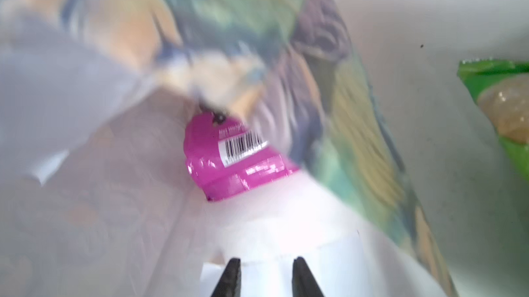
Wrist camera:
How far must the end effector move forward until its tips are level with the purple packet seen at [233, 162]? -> 128 millimeters
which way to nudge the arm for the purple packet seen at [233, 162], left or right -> Left
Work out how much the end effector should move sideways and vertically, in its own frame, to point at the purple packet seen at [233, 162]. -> 34 millimeters to the left, then 28 millimeters down
